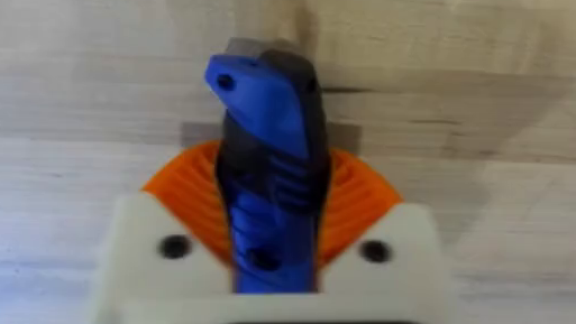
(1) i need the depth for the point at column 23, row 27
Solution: 7.0in
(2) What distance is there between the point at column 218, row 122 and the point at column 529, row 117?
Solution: 6.1in
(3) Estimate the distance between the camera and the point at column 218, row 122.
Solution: 8.0in
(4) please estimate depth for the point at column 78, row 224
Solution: 8.9in
